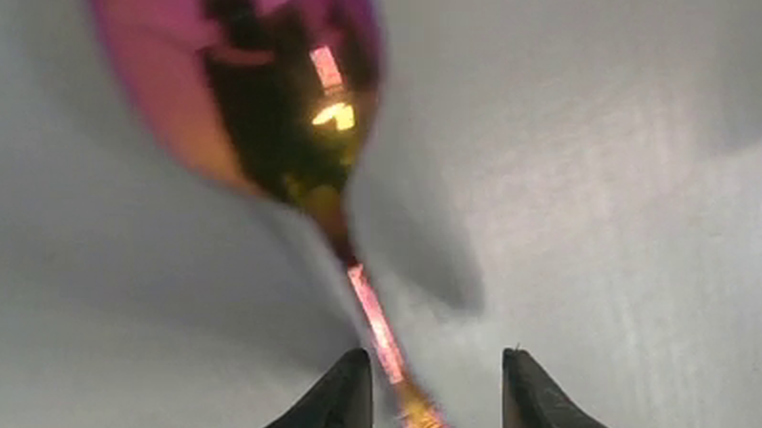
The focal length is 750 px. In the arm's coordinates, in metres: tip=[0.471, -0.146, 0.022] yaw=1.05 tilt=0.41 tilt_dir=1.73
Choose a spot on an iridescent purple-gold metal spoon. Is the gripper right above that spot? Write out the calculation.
Iridescent purple-gold metal spoon: at (235, 42)
Spot straight below the gripper: (426, 349)
Gap right in the image ≈ -0.027 m
Gap up in the image ≈ 0.072 m
Image right, in the arm's axes = (cos(yaw), sin(yaw)) = (cos(1.05), sin(1.05)) = (0.498, 0.867)
Image up, in the arm's axes = (-sin(yaw), cos(yaw)) = (-0.867, 0.498)
Move = gap right × image right + gap up × image up = -0.027 × (0.498, 0.867) + 0.072 × (-0.867, 0.498) = (-0.076, 0.012) m
Goal = tip + move = (0.471, -0.146) + (-0.076, 0.012) = (0.395, -0.134) m
Distance to move = √((-0.076)² + 0.012²) = 0.077 m
Lined up (within 0.02 m)? 0.077 ≥ 0.02, so no
